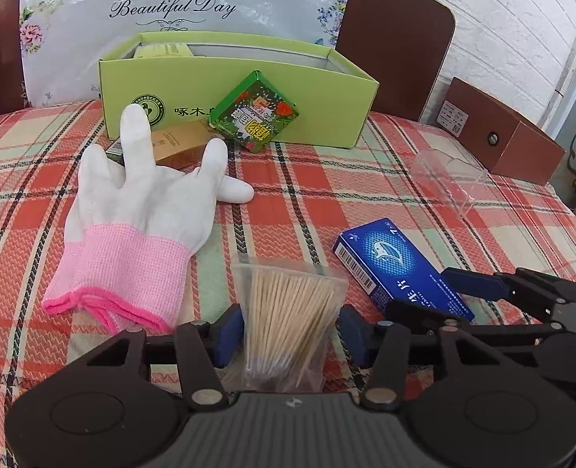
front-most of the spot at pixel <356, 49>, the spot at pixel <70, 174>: The spot at pixel <70, 174>.
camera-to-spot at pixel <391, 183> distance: 310 mm.
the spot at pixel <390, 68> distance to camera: 410 mm.
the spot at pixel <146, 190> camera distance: 179 mm.
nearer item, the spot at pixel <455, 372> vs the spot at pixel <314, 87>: The spot at pixel <455, 372>.
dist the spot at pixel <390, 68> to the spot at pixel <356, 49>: 71 mm.
